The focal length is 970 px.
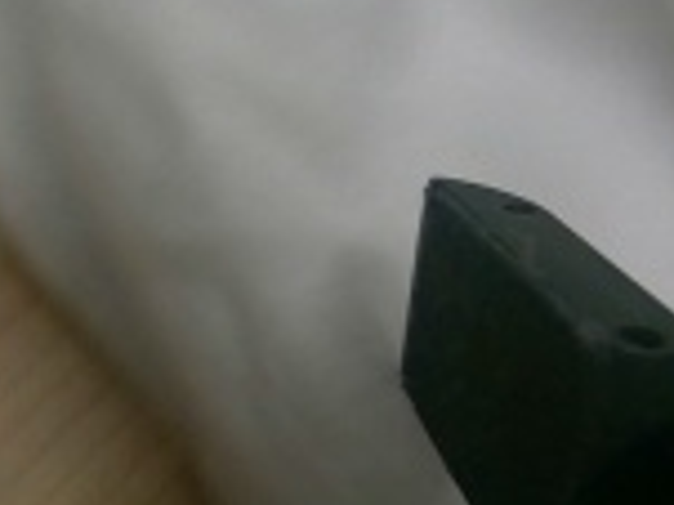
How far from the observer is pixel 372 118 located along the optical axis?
160 mm

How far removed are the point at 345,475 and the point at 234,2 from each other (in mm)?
85

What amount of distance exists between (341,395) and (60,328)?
0.167 ft

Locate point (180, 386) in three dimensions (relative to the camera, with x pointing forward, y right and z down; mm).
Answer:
(141, -23, 20)

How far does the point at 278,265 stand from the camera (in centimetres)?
13.3

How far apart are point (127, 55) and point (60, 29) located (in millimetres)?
14

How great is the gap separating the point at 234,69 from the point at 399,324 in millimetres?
54

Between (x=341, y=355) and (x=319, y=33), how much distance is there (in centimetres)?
6.7

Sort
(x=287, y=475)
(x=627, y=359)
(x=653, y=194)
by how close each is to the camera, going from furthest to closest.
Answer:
1. (x=653, y=194)
2. (x=287, y=475)
3. (x=627, y=359)

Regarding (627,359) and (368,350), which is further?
(368,350)

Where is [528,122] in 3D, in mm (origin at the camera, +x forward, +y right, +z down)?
(177, 31, -22)

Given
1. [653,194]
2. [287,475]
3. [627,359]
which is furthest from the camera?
[653,194]

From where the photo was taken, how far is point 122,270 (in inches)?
5.67

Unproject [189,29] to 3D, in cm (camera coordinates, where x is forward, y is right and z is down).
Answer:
(15.8, -2.4, -3.7)

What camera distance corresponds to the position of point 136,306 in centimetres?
14.3

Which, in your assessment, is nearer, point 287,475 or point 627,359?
point 627,359

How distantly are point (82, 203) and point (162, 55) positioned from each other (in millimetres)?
27

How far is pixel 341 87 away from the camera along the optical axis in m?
0.163

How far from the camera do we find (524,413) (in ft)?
0.289

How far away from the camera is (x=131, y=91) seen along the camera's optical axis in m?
0.150

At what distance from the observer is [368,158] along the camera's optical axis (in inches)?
5.99

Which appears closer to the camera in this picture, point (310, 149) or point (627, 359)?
point (627, 359)

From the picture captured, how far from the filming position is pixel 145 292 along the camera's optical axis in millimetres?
142
